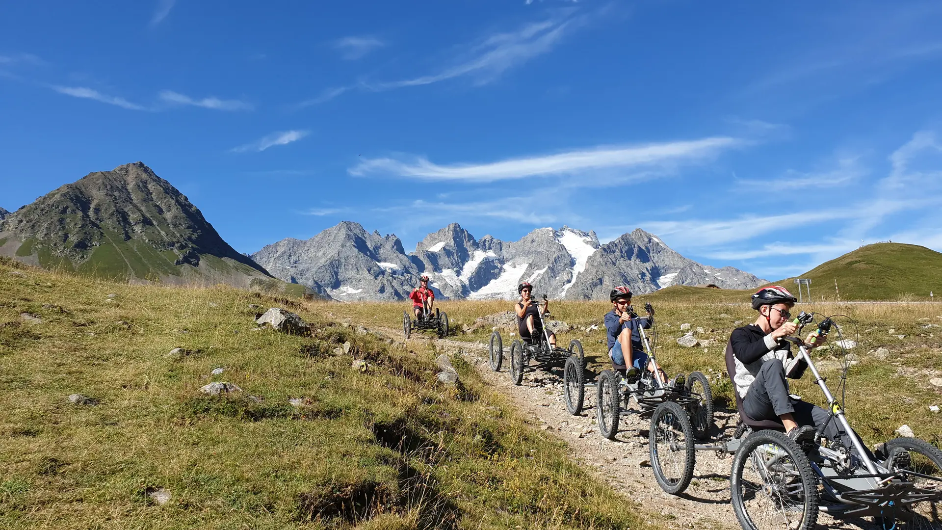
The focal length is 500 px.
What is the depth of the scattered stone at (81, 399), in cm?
606.2
